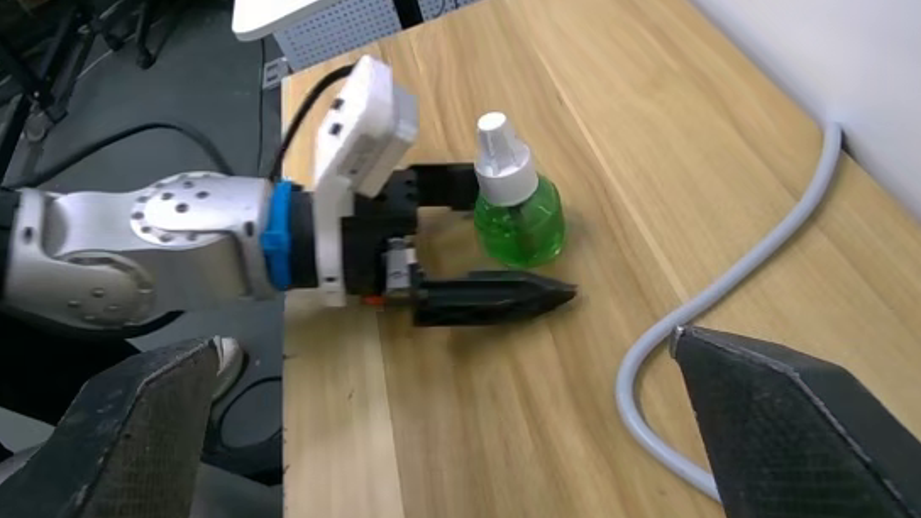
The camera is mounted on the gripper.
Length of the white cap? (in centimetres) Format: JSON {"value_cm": 4.4}
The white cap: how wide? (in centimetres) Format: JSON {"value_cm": 2.6}
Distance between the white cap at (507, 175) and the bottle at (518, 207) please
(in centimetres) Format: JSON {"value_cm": 1.9}
